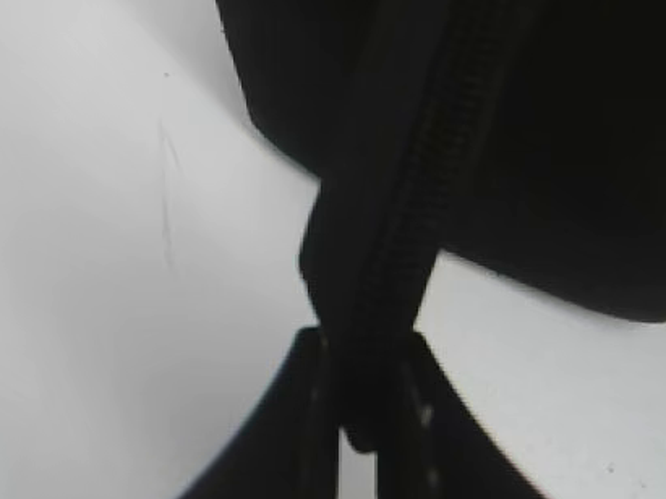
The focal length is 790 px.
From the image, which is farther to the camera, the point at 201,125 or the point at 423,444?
the point at 201,125

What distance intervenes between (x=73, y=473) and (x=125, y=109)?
0.12 metres

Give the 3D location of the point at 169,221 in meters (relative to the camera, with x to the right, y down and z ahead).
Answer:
(-0.053, -0.009, 0.257)

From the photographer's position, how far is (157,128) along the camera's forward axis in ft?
0.88

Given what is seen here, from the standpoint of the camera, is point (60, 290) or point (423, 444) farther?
point (60, 290)

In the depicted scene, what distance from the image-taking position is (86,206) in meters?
0.26

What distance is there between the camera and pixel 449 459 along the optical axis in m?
0.09

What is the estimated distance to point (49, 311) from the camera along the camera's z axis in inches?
10.01

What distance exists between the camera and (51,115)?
27.5 centimetres

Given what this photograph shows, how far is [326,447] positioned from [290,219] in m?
0.17

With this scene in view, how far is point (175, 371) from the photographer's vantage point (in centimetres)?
24.3

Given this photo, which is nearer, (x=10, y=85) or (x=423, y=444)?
(x=423, y=444)

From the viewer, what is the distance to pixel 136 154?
0.27 metres

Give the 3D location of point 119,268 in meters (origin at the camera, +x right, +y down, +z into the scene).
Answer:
(-0.068, 0.006, 0.255)

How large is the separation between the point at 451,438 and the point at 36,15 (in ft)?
0.85

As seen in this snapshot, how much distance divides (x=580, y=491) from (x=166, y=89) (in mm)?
181

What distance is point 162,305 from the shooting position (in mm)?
249

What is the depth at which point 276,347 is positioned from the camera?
0.24m

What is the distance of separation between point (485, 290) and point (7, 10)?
202 millimetres

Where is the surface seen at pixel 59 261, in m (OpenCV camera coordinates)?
(-0.087, 0.004, 0.258)

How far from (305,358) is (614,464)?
0.482 feet
